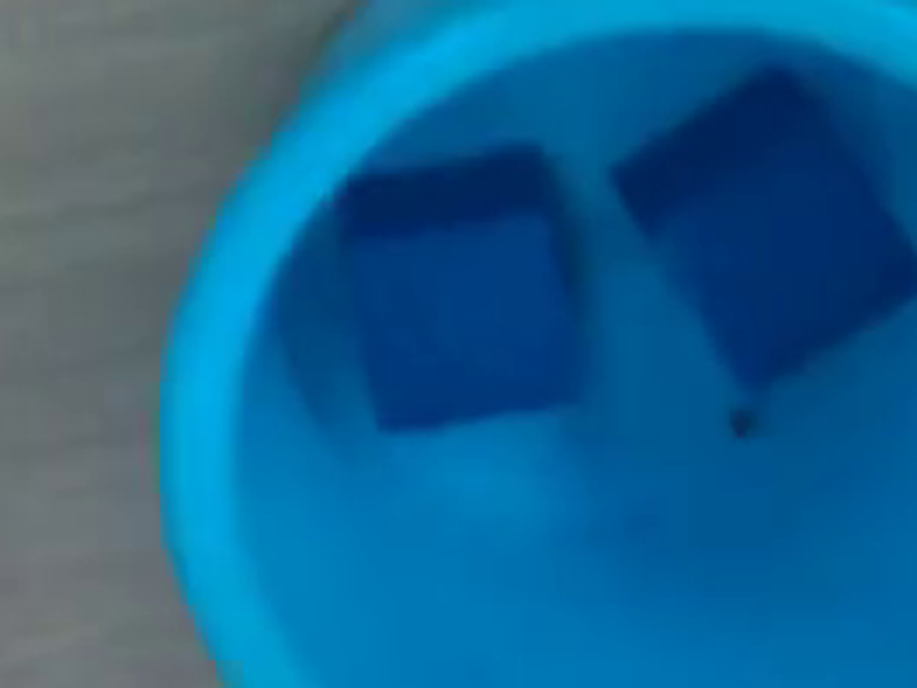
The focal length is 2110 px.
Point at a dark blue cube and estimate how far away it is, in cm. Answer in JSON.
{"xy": [456, 248], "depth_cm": 24.7}
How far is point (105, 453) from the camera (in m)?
0.285
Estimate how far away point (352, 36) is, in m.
0.241
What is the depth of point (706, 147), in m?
0.259
